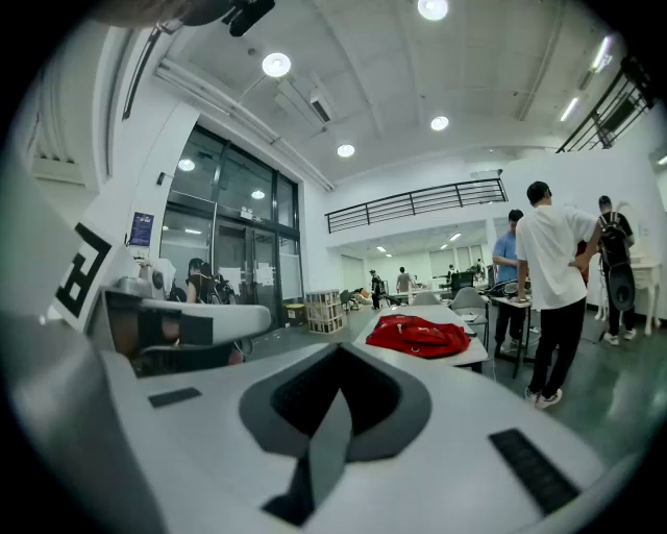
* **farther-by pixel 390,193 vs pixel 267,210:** 108 centimeters
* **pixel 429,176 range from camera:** 448 centimeters
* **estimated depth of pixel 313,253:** 493 centimeters
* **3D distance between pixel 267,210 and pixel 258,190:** 58 centimeters
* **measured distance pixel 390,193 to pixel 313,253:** 334 centimeters
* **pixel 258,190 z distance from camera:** 370 centimeters
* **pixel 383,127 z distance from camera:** 374 centimeters
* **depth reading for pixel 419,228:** 444 centimeters
